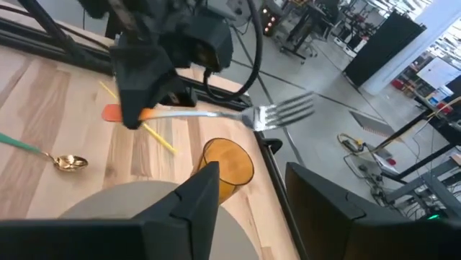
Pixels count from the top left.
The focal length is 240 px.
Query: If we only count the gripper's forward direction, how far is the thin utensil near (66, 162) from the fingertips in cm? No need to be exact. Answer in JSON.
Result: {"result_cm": 26}
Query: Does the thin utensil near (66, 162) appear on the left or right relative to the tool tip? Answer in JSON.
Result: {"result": "left"}
